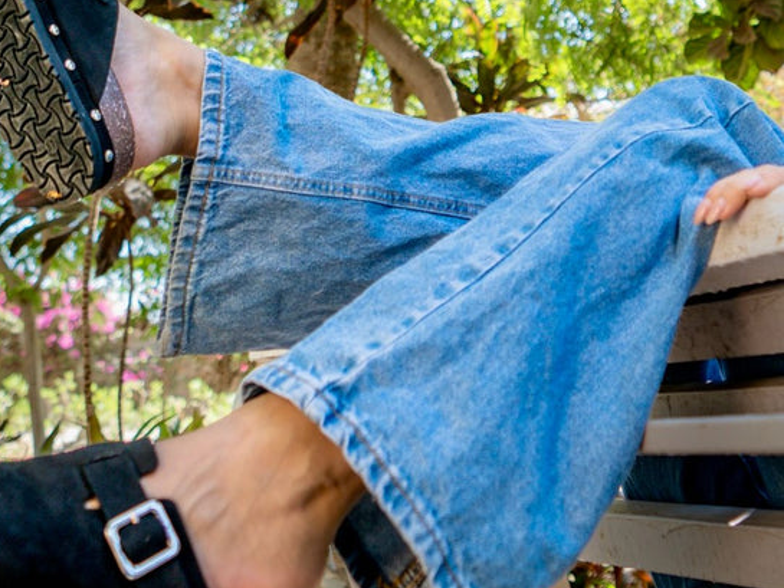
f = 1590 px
Measured across, the silver buckle comes to 42 mm.
The distance from the silver buckle at (135, 518) to the studded clog on raised foot at (68, 567) is 45 mm.
